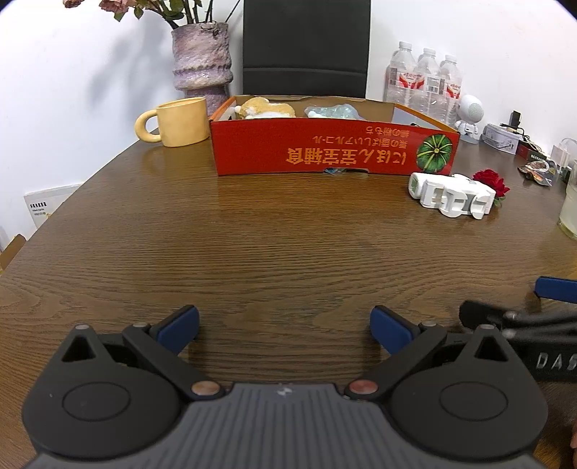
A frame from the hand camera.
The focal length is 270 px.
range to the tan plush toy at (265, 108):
410 mm.
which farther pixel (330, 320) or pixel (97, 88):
Pixel (97, 88).
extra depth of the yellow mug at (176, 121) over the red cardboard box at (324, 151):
92 mm.
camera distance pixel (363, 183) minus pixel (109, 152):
-342 mm.
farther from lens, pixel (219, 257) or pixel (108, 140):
Pixel (108, 140).
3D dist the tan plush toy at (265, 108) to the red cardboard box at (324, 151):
178 mm.
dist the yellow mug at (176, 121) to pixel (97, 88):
431 mm.
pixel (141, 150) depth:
430 mm.
